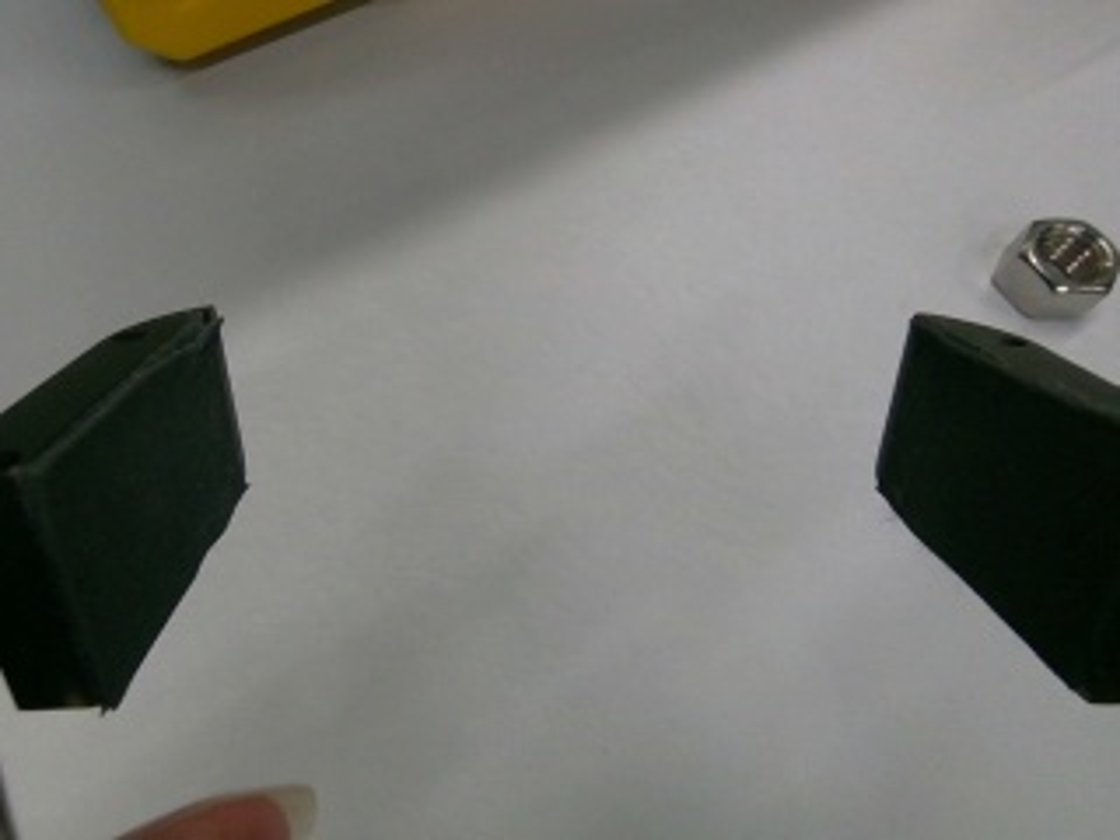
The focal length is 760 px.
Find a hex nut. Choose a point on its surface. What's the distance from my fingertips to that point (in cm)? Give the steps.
Where the fingertips would meet: at (551, 387), depth ≈ 10.8 cm
Hex nut: at (1055, 271), depth ≈ 17.2 cm
Ahead = object depth − fingertip depth = 17.2 − 10.8 = 6.4 cm
Right of the fingertips ≈ 11.8 cm
Down from the fingertips ≈ -2.9 cm
Straight-line distance = √(ahead² + right² + down²) = √(6.4² + 11.8² + (-2.9)²) = 13.7 cm
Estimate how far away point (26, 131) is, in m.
0.208
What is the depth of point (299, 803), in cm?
13.7
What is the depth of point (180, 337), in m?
0.085
